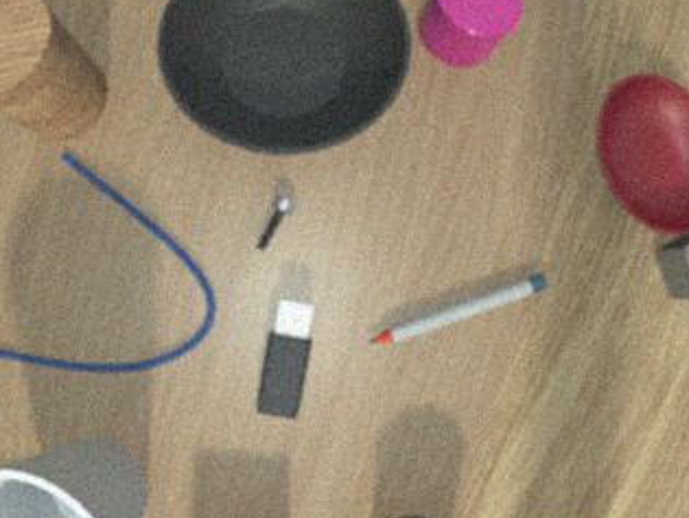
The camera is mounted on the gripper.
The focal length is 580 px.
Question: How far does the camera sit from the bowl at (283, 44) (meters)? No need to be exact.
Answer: 0.30

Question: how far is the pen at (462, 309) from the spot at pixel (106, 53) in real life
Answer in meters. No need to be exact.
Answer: 0.24

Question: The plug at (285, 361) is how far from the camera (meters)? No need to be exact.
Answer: 0.28

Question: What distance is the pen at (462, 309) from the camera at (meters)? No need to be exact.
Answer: 0.30

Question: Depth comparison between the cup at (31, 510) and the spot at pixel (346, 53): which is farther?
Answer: spot at pixel (346, 53)

